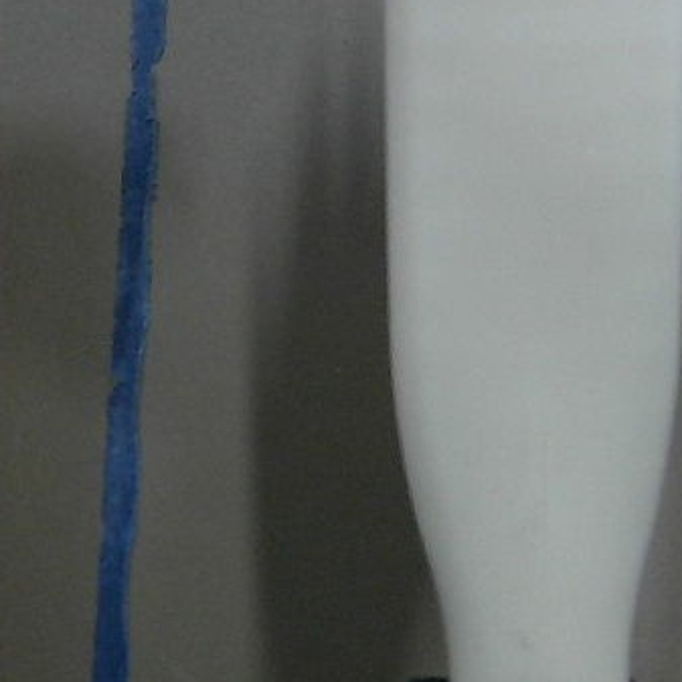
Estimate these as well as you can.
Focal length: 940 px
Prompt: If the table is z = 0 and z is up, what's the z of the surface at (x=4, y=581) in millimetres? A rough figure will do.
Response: 0

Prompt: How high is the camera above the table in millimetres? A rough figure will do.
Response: 255

